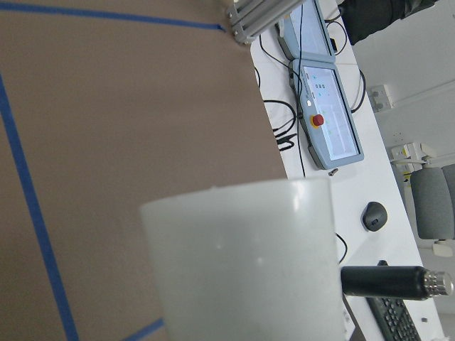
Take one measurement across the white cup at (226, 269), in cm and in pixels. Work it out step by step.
Actual size ≈ 8.3 cm
Endpoints: (155, 278), (336, 257)
Size in pixels = √((336 − 155)² + (278 − 257)²) = 182 px
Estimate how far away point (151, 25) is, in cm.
47.2
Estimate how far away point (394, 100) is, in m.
2.22
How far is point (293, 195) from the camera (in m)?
0.13
